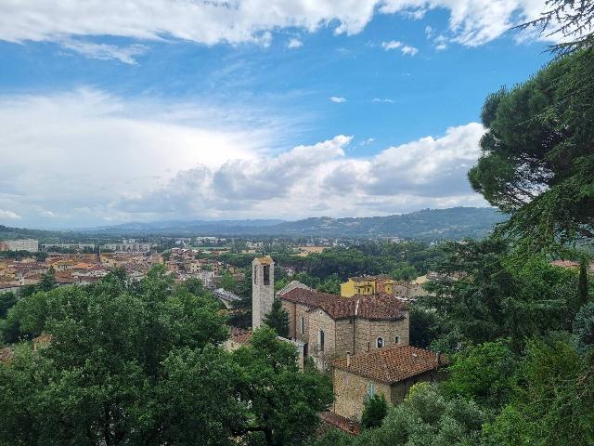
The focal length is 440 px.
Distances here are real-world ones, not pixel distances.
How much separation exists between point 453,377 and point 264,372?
6.30 meters

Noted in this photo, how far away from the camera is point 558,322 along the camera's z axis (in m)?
17.8

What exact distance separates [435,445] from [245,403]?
6700 mm

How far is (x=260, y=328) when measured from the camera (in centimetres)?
1695

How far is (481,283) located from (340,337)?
49.4 ft

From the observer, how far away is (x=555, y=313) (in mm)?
17609

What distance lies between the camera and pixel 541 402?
6.37 m

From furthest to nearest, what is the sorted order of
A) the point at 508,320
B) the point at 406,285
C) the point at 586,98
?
the point at 406,285, the point at 508,320, the point at 586,98

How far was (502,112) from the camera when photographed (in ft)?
37.8

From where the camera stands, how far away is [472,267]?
666 inches

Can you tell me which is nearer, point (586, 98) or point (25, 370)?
point (586, 98)

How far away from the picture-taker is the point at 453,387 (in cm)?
1382

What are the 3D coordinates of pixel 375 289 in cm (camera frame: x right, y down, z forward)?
(942, 797, 5247)

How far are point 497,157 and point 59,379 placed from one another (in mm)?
12631

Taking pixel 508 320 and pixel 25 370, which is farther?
pixel 508 320

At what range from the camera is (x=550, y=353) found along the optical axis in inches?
324

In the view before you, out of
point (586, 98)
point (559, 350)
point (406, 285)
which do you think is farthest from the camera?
point (406, 285)

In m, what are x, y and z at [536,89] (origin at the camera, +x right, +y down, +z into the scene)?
(5.80, -3.22, 10.55)

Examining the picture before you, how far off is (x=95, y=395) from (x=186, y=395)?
2.10 meters

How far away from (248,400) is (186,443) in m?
3.64

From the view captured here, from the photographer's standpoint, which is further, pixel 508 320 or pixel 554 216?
pixel 508 320

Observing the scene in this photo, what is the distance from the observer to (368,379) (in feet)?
67.6

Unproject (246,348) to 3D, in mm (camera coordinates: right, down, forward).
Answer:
(-1838, 4571, 15875)
